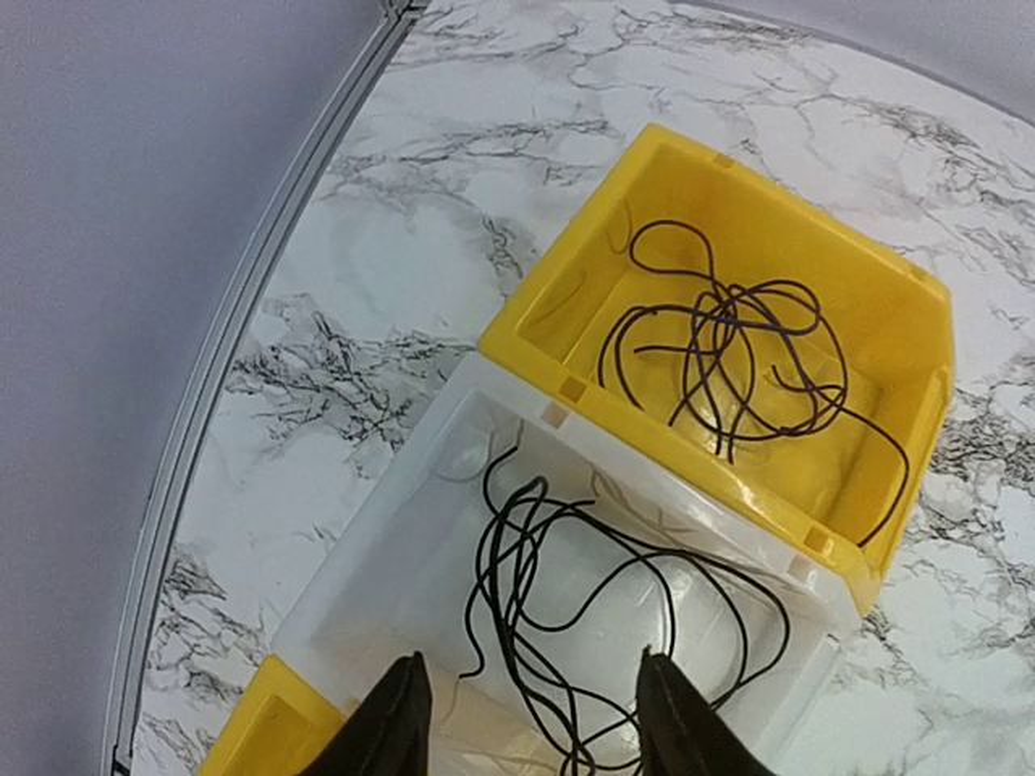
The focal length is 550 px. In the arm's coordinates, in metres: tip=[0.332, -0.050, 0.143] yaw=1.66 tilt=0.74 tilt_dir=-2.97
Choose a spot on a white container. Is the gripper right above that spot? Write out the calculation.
White container: pixel (375, 598)
Spot straight below the gripper: (556, 617)
Error right in the picture ≈ -0.058 m
Error up in the picture ≈ 0.010 m
Picture right, in the arm's axes = (cos(yaw), sin(yaw)) = (cos(1.66), sin(1.66)) = (-0.089, 0.996)
Picture up, in the arm's axes = (-sin(yaw), cos(yaw)) = (-0.996, -0.089)
Move = error right × picture right + error up × picture up = -0.058 × (-0.089, 0.996) + 0.010 × (-0.996, -0.089) = (-0.005, -0.059) m
Target = tip + move = (0.332, -0.050) + (-0.005, -0.059) = (0.327, -0.109) m
Length of the move = √((-0.005)² + (-0.059)²) = 0.059 m
Lined up (within 0.02 m)? 0.059 ≥ 0.02, so no
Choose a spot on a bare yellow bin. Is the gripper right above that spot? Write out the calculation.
Bare yellow bin: pixel (820, 489)
Spot straight below the gripper: (556, 617)
Error right in the picture ≈ 0.123 m
Error up in the picture ≈ 0.048 m
Picture right, in the arm's axes = (cos(yaw), sin(yaw)) = (cos(1.66), sin(1.66)) = (-0.089, 0.996)
Picture up, in the arm's axes = (-sin(yaw), cos(yaw)) = (-0.996, -0.089)
Move = error right × picture right + error up × picture up = 0.123 × (-0.089, 0.996) + 0.048 × (-0.996, -0.089) = (-0.059, 0.118) m
Target = tip + move = (0.332, -0.050) + (-0.059, 0.118) = (0.273, 0.068) m
Length of the move = √((-0.059)² + 0.118²) = 0.132 m
Lined up (within 0.02 m)? 0.132 ≥ 0.02, so no
